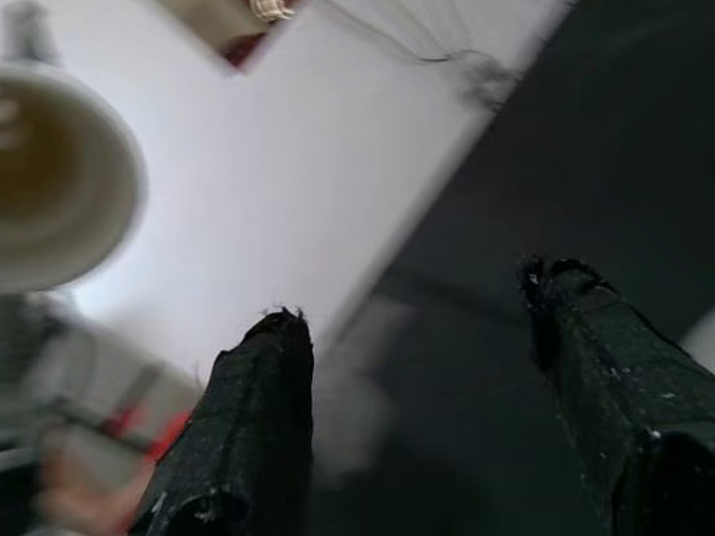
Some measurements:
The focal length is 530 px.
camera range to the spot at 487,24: 0.812 metres.
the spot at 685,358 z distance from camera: 0.069 metres.
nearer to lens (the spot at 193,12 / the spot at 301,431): The spot at 301,431.
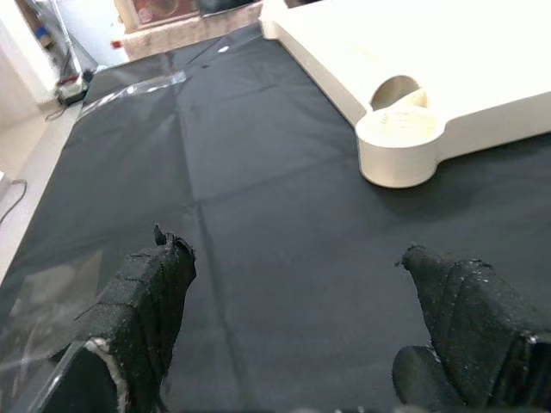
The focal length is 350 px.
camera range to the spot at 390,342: 0.167 metres.
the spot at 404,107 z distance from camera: 0.273 metres.
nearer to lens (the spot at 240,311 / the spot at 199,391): The spot at 199,391.
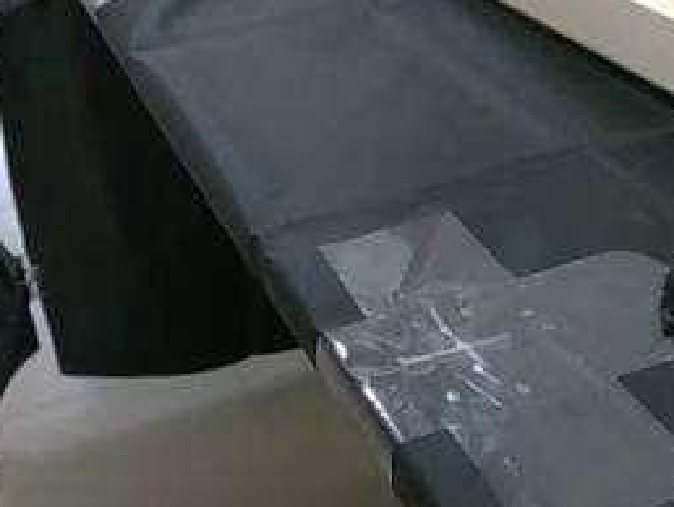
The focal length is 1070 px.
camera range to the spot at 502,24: 0.588 metres.
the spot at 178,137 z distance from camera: 0.513 metres.
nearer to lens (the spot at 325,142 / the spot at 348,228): The spot at 348,228.
